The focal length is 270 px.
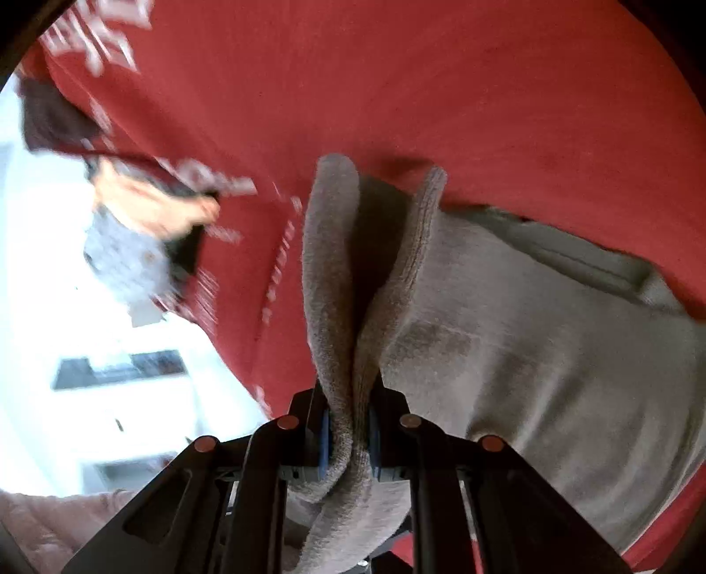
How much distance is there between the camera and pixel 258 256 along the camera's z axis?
1.697 feet

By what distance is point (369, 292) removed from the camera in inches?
5.42

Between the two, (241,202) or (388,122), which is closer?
(388,122)

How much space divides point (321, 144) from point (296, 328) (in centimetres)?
27.6

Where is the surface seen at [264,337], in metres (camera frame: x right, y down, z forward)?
(-0.152, 0.073, 0.486)

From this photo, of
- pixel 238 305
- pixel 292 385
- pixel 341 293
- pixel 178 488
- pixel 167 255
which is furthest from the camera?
pixel 167 255

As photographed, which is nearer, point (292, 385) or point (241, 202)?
point (292, 385)

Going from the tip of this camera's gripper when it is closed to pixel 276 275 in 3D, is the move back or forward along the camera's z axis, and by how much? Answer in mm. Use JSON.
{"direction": "forward", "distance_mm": 342}

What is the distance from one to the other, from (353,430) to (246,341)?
0.498m

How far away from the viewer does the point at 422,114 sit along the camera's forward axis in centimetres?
12.1

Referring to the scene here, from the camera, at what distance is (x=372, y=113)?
14.0cm

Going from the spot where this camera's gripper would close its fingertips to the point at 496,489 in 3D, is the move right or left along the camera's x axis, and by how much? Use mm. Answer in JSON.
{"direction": "right", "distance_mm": 38}

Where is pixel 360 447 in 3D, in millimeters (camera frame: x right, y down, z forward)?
(5, 57, 93)

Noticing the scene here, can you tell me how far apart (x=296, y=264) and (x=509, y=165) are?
346 mm

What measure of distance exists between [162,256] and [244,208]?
412 millimetres

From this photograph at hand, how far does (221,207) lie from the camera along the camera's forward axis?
26.60 inches

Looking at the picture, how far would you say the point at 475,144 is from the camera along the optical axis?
0.125m

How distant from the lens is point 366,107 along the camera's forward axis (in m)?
0.136

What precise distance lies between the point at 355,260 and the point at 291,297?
0.300 metres

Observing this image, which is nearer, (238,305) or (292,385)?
(292,385)

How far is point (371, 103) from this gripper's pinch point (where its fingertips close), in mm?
151

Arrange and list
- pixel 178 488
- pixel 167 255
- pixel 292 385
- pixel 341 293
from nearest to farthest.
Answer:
pixel 178 488 < pixel 341 293 < pixel 292 385 < pixel 167 255

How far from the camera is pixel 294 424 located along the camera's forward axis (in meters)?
0.080

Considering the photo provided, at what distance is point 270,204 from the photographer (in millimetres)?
504

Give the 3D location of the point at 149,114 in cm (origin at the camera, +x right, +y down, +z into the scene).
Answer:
(-25.3, -23.8, 21.9)

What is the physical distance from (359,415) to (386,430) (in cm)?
1.8

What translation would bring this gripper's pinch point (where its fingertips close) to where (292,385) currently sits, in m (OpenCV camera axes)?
(-0.088, 0.105, 0.292)
